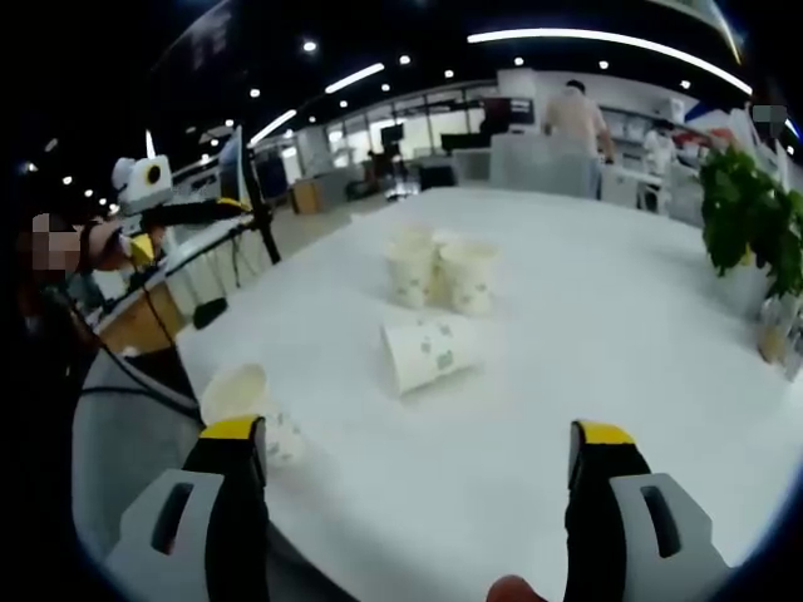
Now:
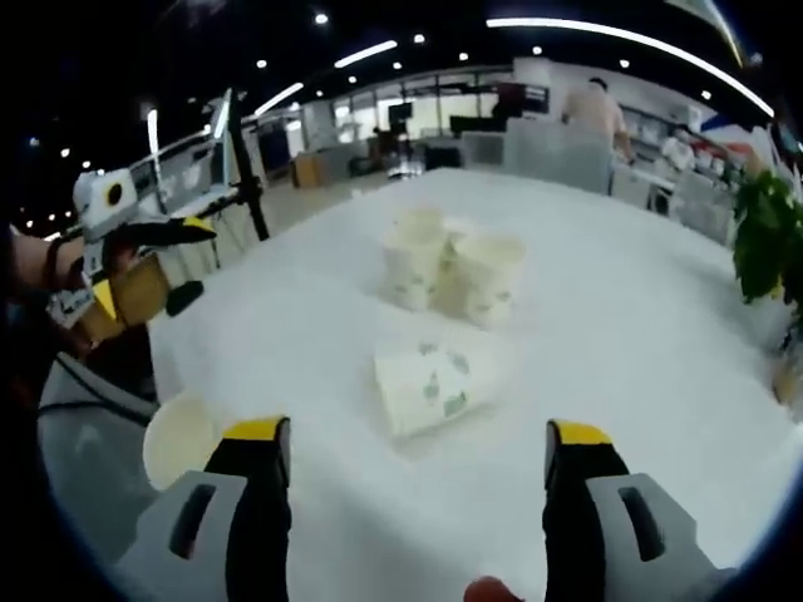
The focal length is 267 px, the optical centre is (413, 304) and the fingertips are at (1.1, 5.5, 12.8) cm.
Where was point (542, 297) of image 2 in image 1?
[519, 290]
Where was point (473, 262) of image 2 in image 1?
[455, 263]
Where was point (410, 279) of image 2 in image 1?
[408, 281]
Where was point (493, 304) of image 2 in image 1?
[474, 295]
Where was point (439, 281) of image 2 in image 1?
[432, 283]
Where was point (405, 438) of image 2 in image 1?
[408, 394]
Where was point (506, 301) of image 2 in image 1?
[484, 292]
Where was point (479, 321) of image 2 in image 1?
[465, 311]
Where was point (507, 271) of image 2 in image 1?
[481, 266]
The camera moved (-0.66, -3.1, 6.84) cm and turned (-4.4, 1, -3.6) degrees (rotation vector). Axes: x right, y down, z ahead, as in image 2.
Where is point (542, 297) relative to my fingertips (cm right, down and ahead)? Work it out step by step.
Match in image 1: (519, 290)
Lens distortion: too large to triangulate
Depth ≈ 30.8 cm
Right of the camera ≈ 16.3 cm
Down from the camera ≈ -0.9 cm
Offset = (right, down, depth) − fingertips = (16.3, -0.9, 30.8) − (1.1, 5.5, 12.8) = (15.2, -6.4, 18.0) cm
Between the fingers? no
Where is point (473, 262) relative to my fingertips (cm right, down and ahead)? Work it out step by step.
Match in image 1: (455, 263)
Lens distortion: small
With the camera's turn undone = (455, 263) rotated by (4.4, -1, 3.6) degrees = (454, 244)
Shift in x = 454 − 473 = -19 px
Pixels from centre = 454 − 413 = 41 px
Depth = (focal length × move right − pixels from centre × move ahead) / shift = (267 × (-0.66) − 41 × 6.84) / (-19) = (-176.22 − 280.44) / (-19) = -456.66 / (-19) = 24.0 cm
Right of the camera ≈ 5.6 cm
Down from the camera ≈ -3.9 cm
Offset = (right, down, depth) − fingertips = (5.6, -3.9, 24.0) − (1.1, 5.5, 12.8) = (4.5, -9.4, 11.2) cm
Between the fingers? no
